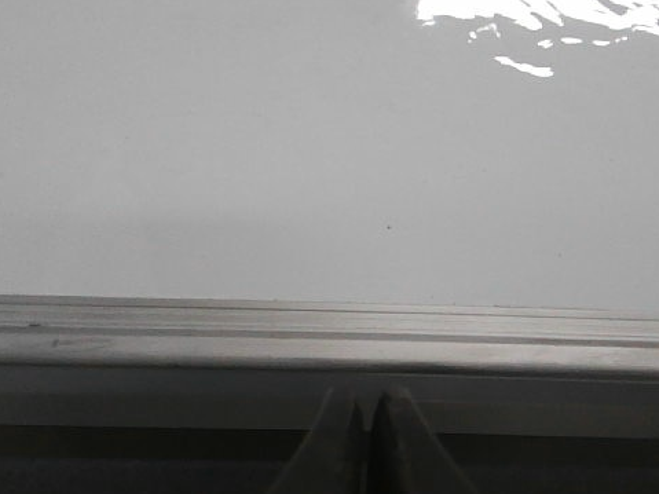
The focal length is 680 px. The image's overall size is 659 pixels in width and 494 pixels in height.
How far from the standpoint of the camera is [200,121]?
206 millimetres

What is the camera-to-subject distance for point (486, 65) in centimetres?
21.1

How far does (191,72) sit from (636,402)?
0.540 ft

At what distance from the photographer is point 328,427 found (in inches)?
3.79

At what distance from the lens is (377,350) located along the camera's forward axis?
0.648ft

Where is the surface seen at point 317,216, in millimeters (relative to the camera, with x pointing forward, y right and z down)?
(203, -4, -9)

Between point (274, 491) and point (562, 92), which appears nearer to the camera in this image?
point (274, 491)

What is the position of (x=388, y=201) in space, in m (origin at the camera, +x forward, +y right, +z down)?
(0.204, 0.018, -0.014)

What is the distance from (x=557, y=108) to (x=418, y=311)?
0.253ft

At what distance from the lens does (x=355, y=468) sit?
87 millimetres

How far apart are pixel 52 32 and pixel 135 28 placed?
24 millimetres

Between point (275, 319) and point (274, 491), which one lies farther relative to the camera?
point (275, 319)

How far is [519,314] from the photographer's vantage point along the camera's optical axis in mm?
201

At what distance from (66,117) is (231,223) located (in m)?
0.057

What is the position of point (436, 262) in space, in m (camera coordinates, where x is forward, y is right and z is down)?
(0.202, 0.032, 0.005)

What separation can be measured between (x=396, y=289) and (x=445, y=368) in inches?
1.06

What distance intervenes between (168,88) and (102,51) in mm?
22

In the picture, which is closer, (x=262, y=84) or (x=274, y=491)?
(x=274, y=491)

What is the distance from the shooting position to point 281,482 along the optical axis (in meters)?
0.083

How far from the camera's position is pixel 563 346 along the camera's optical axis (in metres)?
0.199

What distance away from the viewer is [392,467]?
87mm
